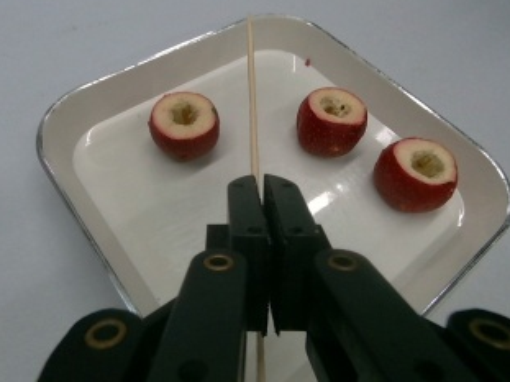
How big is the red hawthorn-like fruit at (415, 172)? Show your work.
True size ~ 3.0 cm
Edge pixels: (415, 138), (415, 212)
Size in the image = 212 - 138 = 74 px
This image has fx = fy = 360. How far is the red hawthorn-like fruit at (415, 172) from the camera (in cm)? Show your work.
Distance from the camera = focal length * true size / size in the image = 360 * 3.0 / 74 = 14.6 cm
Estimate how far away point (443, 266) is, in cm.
13.5
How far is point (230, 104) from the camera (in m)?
0.176
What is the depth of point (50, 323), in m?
0.120
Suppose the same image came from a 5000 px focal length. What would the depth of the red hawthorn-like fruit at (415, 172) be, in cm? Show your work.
Distance from the camera = focal length * true size / size in the image = 5000 * 3.0 / 74 = 202.7 cm
